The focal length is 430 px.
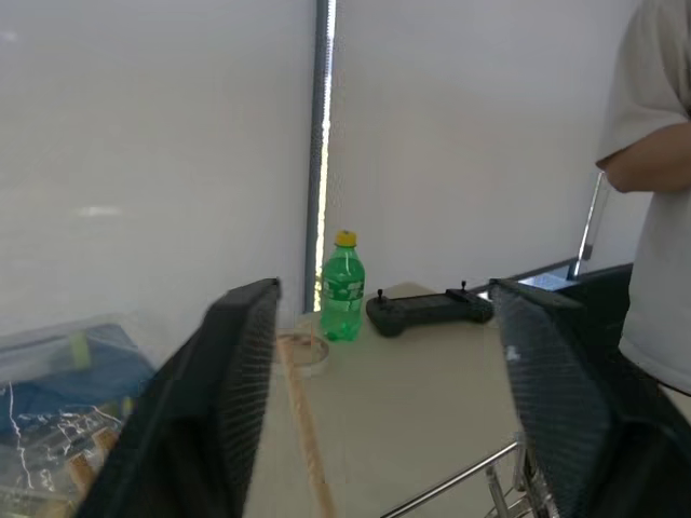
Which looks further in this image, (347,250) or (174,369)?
(347,250)

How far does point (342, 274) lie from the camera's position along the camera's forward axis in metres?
0.613

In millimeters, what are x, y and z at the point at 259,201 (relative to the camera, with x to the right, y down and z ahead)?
(-171, -122, 859)

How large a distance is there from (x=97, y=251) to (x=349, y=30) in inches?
25.06

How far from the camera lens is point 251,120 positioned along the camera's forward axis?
0.798m

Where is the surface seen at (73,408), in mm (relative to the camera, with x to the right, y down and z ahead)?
(-223, 121, 350)

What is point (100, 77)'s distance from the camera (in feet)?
2.040

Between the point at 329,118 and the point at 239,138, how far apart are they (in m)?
0.218

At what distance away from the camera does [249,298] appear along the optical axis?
8.4 cm

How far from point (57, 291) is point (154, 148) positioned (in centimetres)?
27.3

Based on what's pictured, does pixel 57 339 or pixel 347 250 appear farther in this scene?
pixel 347 250

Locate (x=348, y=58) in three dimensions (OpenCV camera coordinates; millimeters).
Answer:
(7, -424, 885)

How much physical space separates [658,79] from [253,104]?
0.652 metres

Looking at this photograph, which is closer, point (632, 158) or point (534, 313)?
point (534, 313)

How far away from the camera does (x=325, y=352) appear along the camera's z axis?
592 millimetres

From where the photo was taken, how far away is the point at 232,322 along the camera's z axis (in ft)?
0.248

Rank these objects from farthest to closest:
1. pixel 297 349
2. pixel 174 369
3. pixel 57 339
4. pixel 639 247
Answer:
pixel 639 247 → pixel 297 349 → pixel 57 339 → pixel 174 369

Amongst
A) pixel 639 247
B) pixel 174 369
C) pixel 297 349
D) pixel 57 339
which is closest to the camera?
pixel 174 369

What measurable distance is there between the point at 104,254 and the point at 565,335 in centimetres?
75.3

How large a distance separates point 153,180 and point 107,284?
0.189 meters

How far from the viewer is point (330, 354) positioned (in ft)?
1.978

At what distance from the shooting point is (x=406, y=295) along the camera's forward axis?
802 mm

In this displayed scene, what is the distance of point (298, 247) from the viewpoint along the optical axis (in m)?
0.960
